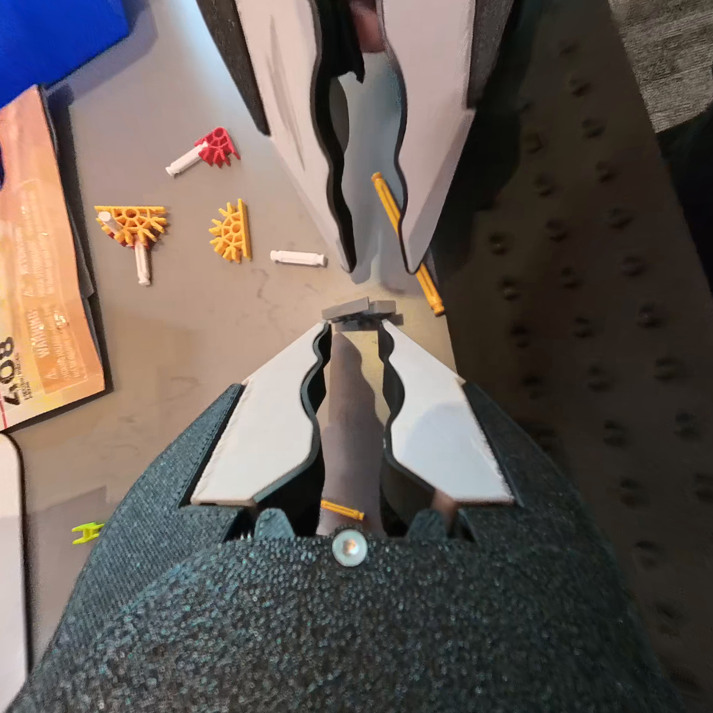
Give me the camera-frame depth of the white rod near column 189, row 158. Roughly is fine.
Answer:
196 millimeters.
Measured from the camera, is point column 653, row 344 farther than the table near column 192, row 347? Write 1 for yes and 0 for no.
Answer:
0
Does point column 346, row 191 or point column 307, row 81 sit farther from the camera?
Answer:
Point column 346, row 191.
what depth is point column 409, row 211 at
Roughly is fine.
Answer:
118 millimeters.
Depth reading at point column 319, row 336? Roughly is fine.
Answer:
120 millimeters.
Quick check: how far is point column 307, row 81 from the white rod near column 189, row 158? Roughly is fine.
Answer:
140 millimeters.
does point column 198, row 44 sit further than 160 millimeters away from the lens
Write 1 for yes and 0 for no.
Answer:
1
